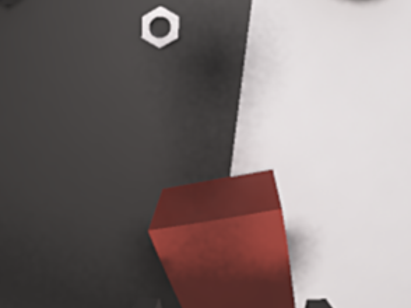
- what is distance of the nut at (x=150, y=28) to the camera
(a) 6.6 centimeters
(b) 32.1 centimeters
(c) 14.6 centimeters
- (c)
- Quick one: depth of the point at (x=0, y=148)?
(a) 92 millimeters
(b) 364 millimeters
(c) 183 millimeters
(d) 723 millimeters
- (c)
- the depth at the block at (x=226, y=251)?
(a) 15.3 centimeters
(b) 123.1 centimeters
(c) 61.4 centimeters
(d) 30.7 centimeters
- (a)
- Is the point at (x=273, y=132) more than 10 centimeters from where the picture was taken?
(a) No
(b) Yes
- (b)
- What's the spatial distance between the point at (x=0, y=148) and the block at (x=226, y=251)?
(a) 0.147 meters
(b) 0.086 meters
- (a)
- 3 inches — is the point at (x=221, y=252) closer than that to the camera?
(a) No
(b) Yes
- (a)
